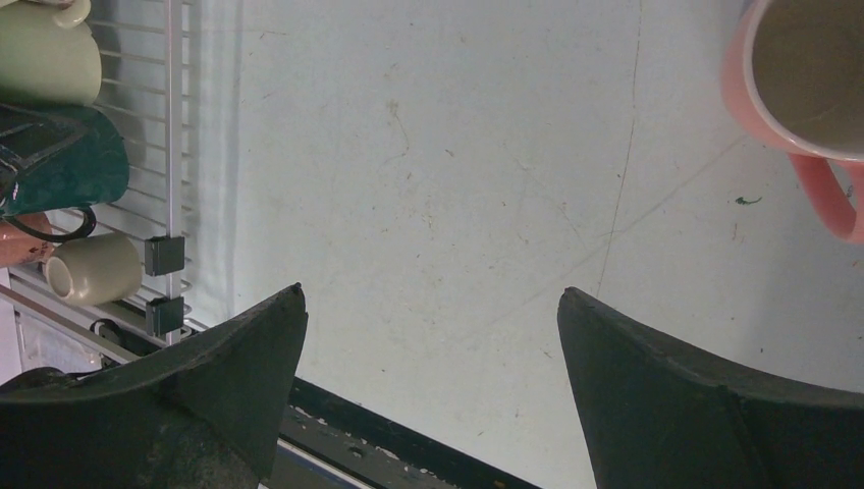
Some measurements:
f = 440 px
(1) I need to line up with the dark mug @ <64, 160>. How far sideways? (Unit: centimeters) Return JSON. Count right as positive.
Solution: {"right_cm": -31.3}
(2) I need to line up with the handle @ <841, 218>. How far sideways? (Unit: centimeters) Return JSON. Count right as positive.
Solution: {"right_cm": 17.4}
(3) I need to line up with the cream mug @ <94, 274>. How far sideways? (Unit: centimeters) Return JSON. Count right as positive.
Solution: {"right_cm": -30.2}
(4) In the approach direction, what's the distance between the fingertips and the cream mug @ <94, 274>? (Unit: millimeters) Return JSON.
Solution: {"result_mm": 142}
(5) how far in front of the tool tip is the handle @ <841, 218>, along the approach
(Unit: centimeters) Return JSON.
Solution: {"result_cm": 4.4}
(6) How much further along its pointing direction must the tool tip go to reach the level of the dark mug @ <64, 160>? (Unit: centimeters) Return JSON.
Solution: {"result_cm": 20.8}
